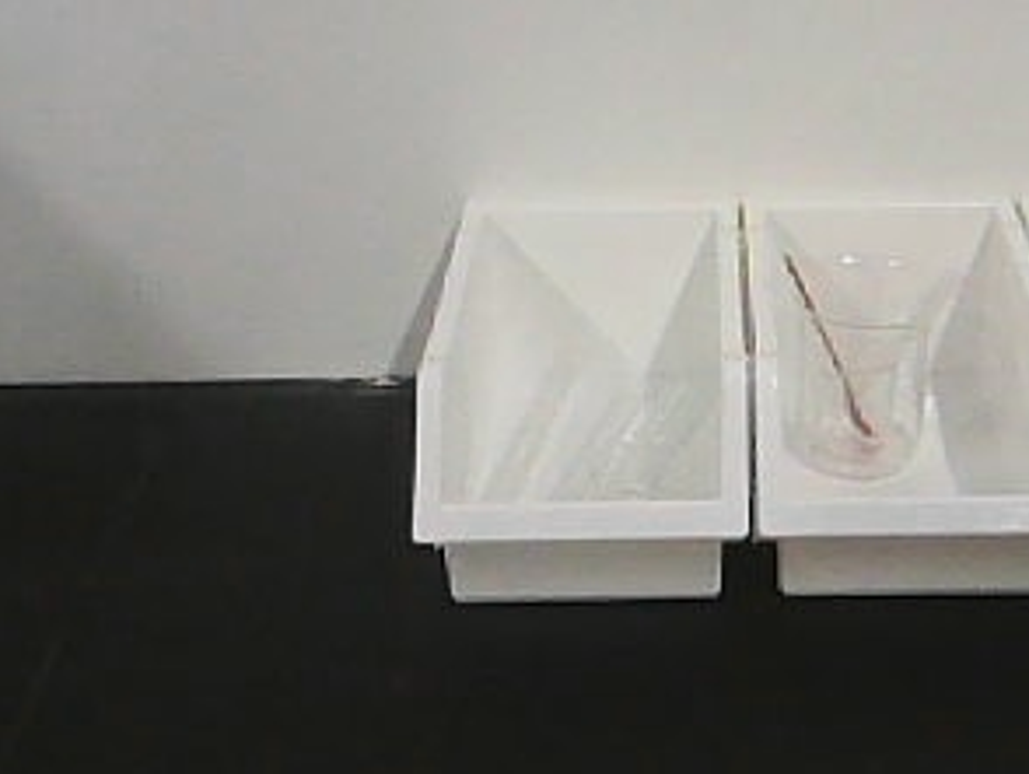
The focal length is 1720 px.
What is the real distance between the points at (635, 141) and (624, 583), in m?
0.258
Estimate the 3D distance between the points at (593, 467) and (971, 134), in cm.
27.8
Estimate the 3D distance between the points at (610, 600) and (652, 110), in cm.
27.6
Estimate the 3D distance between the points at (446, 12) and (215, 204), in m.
0.177
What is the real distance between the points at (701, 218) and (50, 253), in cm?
37.2
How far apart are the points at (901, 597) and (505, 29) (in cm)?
36.6
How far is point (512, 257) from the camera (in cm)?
97.4
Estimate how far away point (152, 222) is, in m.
0.973
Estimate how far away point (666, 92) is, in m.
0.950
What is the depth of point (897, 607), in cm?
83.2
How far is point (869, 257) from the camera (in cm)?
98.1
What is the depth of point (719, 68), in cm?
94.9
